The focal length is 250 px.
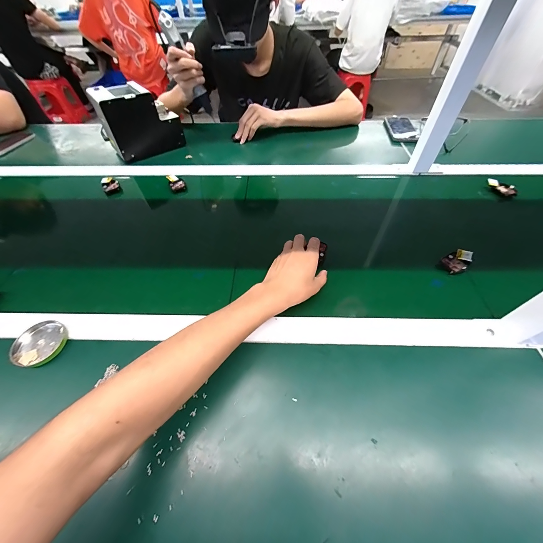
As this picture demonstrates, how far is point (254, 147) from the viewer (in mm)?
752

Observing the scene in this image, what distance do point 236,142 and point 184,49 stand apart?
0.235m

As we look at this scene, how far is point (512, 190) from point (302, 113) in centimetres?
57.8

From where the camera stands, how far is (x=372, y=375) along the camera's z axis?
32.9cm

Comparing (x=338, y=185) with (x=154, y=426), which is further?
(x=338, y=185)

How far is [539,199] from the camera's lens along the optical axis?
53.5 cm

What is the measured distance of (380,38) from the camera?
6.657 feet

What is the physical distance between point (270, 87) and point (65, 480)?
1.056 metres

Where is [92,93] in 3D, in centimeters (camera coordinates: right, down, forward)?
(-44.1, -43.9, 60.9)

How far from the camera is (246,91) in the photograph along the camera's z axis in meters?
0.876

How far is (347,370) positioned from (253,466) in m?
0.159

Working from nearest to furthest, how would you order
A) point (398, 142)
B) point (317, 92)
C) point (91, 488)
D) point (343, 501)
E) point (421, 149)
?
1. point (91, 488)
2. point (343, 501)
3. point (421, 149)
4. point (398, 142)
5. point (317, 92)

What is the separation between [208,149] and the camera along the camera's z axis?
75.9cm

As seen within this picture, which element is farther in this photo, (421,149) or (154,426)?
(421,149)

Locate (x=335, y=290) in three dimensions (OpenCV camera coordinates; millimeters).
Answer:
(108, 33, 414)

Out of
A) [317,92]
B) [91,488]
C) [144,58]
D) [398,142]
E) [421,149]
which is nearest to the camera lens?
[91,488]

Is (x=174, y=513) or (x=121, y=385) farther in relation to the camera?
(x=174, y=513)

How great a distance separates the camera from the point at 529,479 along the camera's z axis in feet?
0.862

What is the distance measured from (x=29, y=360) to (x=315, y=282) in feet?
1.374

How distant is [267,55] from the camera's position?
763 millimetres

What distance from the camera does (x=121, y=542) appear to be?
0.770 feet

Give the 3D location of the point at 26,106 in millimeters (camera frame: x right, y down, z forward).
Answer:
(-951, -641, 960)

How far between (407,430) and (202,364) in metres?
0.251
